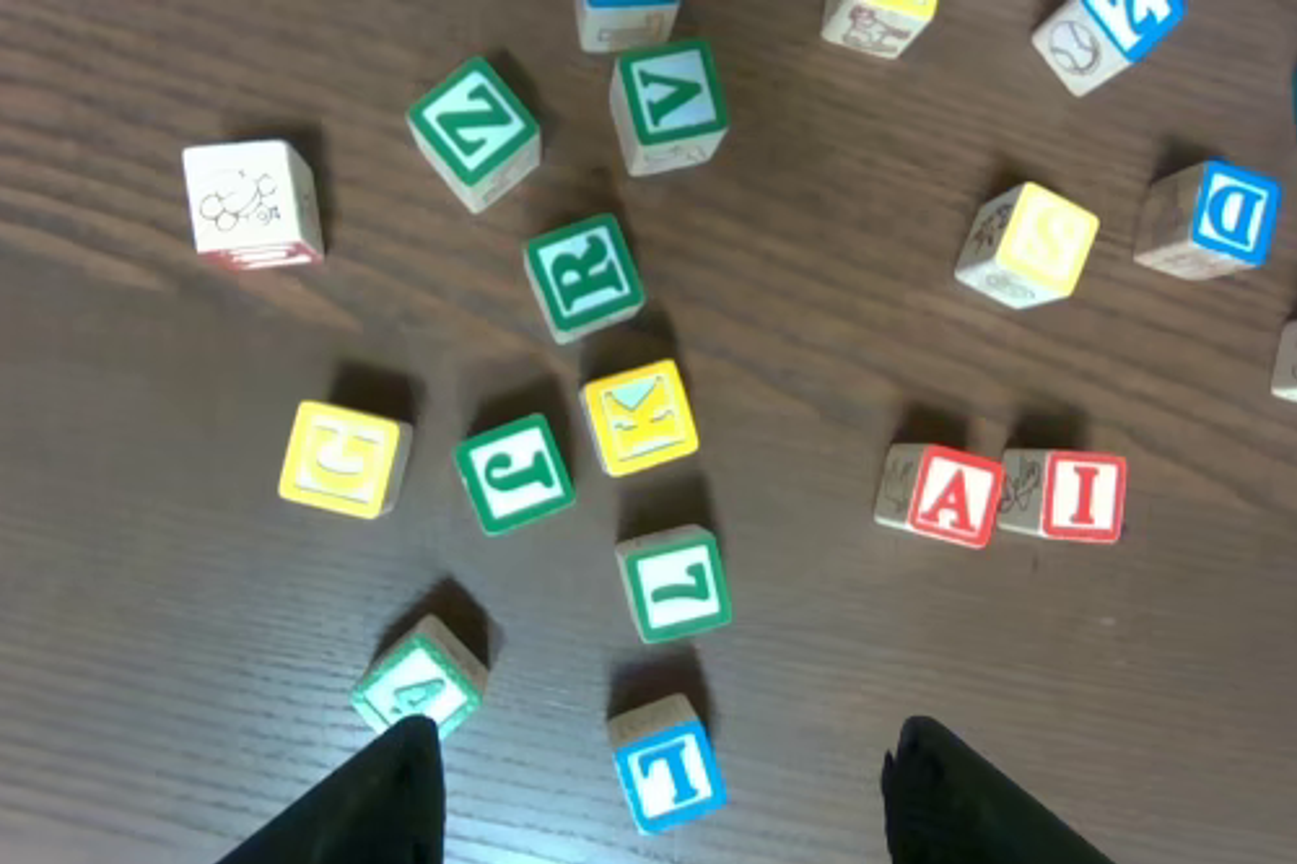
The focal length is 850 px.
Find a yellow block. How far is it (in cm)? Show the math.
Position in the image: (639, 413)
Edge pixels: (626, 371), (654, 466)
Size in the image = √((654 - 626)² + (466 - 371)²) = 99 px
Physical size ≈ 3.1 cm
Depth = focal length · physical size / size in the image = 850 · 3.1 / 99 = 26.6 cm
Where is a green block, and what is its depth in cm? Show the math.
Position in the image: (512, 468)
Edge pixels: (467, 494), (559, 457)
Size in the image = √((559 - 467)² + (494 - 457)²) = 99 px
Physical size ≈ 3.0 cm
Depth = focal length · physical size / size in the image = 850 · 3.0 / 99 = 25.8 cm
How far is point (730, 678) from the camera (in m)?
0.300
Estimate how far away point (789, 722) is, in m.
0.304
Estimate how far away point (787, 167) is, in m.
0.297
